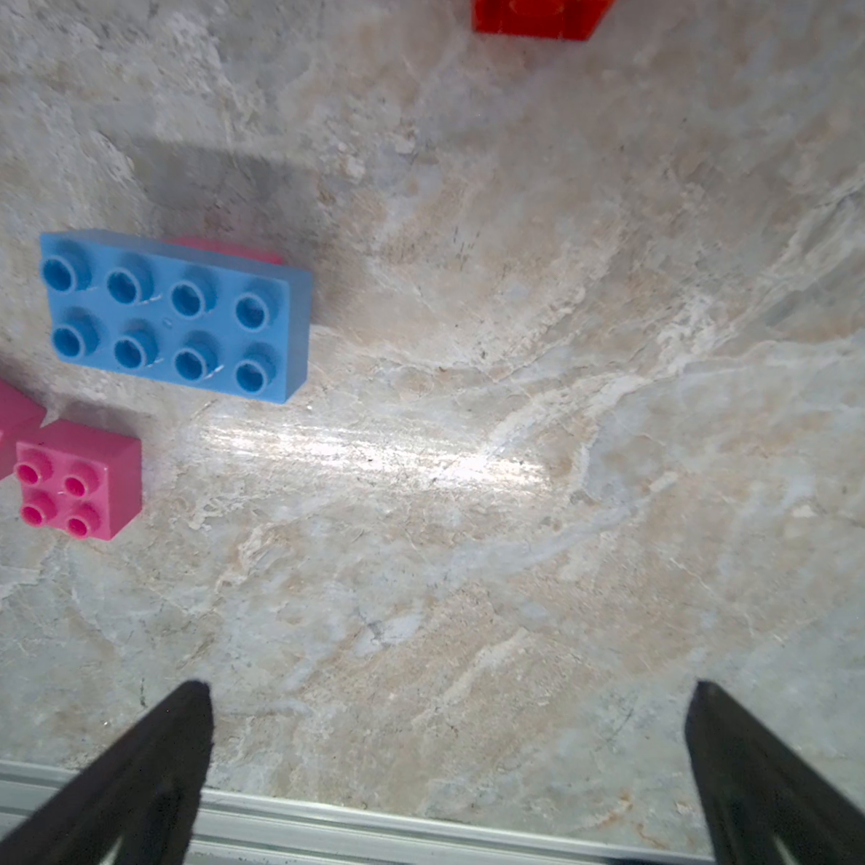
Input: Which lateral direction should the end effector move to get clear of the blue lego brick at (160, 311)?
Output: right
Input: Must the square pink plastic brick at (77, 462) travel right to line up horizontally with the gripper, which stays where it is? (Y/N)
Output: Y
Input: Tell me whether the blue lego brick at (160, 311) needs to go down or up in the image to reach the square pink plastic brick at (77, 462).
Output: down
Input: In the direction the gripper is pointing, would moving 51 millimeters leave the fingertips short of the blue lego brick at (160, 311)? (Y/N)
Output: Y
